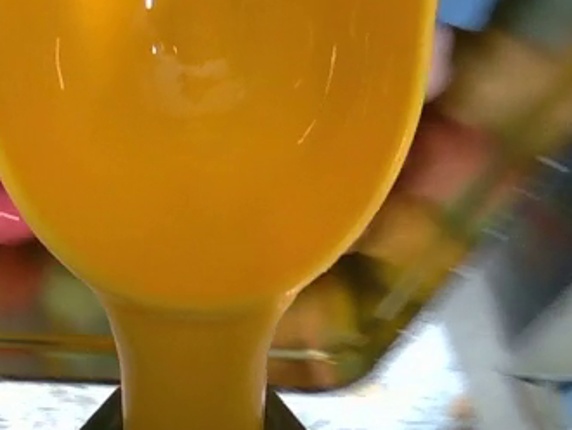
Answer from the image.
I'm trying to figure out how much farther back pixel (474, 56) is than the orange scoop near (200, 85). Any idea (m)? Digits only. 0.071
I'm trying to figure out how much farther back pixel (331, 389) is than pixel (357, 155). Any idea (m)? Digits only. 0.085
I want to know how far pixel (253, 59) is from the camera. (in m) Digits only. 0.082
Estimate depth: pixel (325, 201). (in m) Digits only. 0.087
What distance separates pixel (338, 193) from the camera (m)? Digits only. 0.087
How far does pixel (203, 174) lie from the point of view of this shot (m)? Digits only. 0.084
